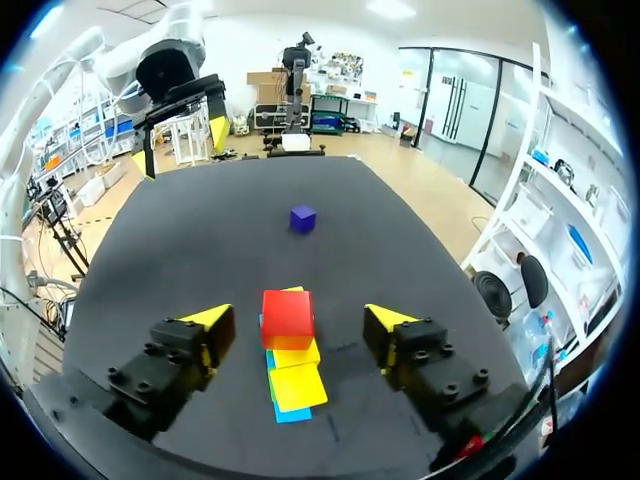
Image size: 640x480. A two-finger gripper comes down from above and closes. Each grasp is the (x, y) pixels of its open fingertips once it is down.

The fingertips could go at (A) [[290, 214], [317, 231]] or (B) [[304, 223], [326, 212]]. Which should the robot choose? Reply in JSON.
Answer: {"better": "A", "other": "finger_hits_object"}

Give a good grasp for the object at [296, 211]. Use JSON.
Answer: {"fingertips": [[283, 214], [322, 233]]}

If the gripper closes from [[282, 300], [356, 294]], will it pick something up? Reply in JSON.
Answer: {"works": false, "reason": "finger_hits_object"}

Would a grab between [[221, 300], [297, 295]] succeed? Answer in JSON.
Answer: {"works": false, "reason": "slips"}

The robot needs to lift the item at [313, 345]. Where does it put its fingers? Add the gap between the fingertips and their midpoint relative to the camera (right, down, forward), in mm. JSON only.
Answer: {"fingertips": [[250, 362], [329, 352]], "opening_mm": 52, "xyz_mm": [-10, 82, 120]}

